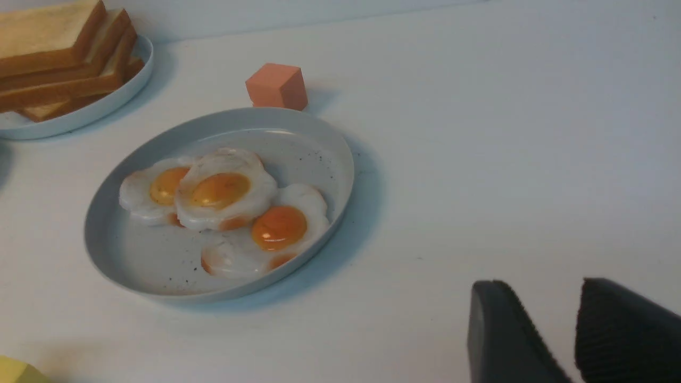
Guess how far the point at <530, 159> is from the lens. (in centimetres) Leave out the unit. 34.0
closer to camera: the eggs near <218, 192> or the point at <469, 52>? eggs near <218, 192>
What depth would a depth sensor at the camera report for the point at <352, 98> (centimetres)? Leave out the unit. 43.1
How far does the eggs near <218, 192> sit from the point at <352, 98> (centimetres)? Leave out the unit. 15.9
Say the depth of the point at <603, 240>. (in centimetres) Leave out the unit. 28.3
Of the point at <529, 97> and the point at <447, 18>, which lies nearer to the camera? point at <529, 97>
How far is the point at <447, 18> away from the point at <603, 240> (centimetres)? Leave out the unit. 31.6
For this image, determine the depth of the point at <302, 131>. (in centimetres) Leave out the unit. 38.9
